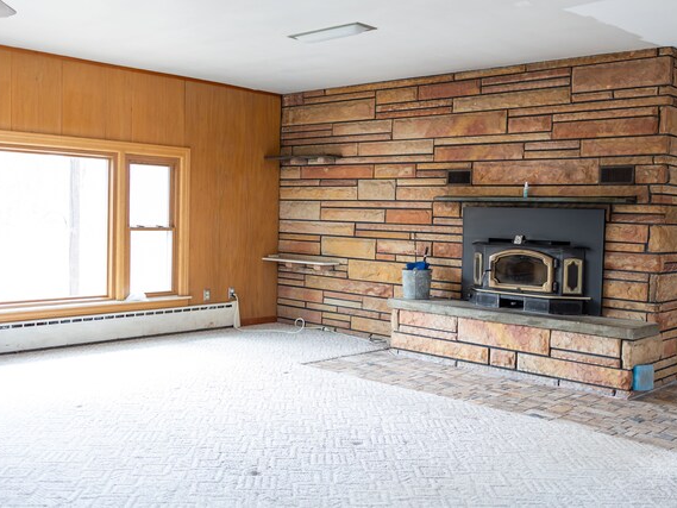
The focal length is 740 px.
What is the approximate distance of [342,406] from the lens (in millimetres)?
4742

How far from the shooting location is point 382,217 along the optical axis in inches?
282

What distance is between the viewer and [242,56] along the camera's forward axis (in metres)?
6.14

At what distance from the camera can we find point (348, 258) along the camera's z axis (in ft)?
24.5

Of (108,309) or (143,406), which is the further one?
(108,309)

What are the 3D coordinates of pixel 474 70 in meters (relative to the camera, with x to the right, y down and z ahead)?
(1.18, -1.59, 6.41)

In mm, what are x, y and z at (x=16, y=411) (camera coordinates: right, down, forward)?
(-1945, 948, 4488)

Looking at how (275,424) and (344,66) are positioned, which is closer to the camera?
(275,424)

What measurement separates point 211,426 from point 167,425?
0.83 ft

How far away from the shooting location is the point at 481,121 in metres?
6.37

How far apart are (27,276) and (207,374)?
1.99 metres

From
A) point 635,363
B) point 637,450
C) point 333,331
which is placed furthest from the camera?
point 333,331

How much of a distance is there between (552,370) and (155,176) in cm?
407

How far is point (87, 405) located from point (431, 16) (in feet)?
10.8

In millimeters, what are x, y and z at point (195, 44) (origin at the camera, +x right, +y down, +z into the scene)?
(-1106, -1623, 5746)

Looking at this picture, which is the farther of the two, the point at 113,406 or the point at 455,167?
the point at 455,167

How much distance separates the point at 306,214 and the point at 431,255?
169cm

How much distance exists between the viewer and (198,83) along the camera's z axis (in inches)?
286

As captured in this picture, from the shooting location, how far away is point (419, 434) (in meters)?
4.20

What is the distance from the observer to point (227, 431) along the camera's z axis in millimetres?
4173

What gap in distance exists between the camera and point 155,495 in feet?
10.6

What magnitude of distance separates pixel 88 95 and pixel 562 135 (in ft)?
13.2

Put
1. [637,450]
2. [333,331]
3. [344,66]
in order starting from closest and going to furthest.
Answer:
[637,450], [344,66], [333,331]
